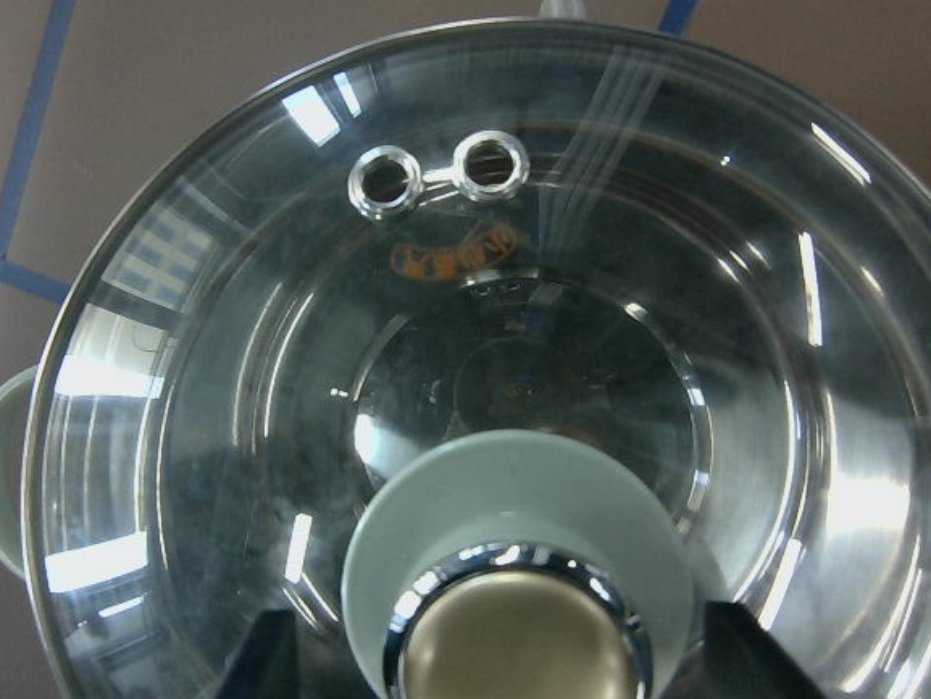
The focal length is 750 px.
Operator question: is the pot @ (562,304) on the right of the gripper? yes
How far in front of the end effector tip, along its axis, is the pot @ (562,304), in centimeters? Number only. 10.8
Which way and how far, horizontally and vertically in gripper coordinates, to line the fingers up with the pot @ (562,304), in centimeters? right: 3.1, up: 6.6
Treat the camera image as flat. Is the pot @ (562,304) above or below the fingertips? above
